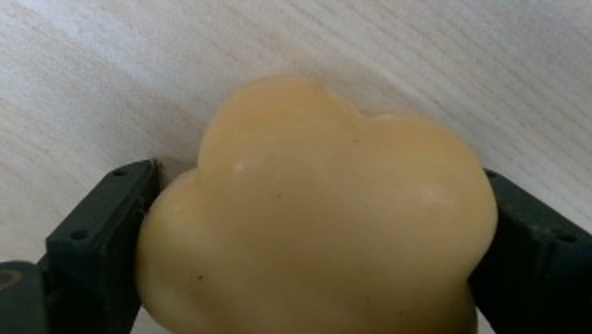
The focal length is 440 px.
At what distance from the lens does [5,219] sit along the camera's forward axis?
0.344 ft

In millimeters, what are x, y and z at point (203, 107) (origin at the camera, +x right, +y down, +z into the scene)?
(-22, -14, 99)

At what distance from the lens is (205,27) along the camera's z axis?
0.093 m

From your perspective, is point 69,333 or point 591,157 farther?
point 591,157

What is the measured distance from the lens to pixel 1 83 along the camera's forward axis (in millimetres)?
94

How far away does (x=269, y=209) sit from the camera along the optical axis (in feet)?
0.224

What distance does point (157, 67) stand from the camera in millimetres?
95

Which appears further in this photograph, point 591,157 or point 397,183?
point 591,157

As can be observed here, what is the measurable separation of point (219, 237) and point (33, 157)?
6.1 centimetres

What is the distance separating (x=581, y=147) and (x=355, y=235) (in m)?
0.071

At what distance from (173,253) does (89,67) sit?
51mm

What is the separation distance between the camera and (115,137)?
0.100 meters

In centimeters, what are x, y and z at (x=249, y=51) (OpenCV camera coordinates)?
(-1.1, -2.6, 9.5)

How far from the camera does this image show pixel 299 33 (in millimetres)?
95

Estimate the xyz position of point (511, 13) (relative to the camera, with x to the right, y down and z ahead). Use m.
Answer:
(0.046, -0.033, 0.096)

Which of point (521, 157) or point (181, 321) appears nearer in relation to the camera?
point (181, 321)

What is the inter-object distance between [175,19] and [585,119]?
0.315ft

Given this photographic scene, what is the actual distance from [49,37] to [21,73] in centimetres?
1.1

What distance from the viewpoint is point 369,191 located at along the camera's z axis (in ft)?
0.224

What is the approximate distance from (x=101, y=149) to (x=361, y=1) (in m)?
0.068

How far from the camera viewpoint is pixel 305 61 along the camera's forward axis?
0.097 meters
